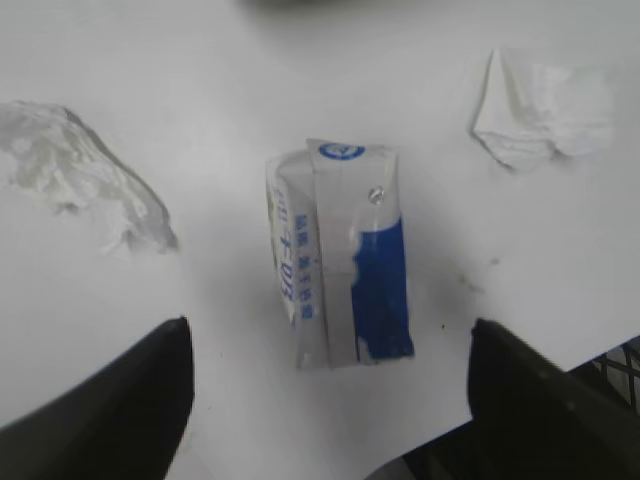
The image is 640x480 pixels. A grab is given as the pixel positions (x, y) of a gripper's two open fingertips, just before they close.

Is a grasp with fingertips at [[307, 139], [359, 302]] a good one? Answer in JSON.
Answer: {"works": false, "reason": "finger_hits_object"}

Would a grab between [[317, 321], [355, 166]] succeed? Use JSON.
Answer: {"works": false, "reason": "too_narrow"}

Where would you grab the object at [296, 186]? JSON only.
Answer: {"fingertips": [[255, 252], [414, 237]]}

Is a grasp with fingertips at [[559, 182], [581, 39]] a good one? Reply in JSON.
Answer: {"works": true}

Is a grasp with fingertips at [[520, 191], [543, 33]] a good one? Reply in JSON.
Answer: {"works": false, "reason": "slips"}

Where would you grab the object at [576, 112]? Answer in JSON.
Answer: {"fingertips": [[450, 119], [616, 92]]}

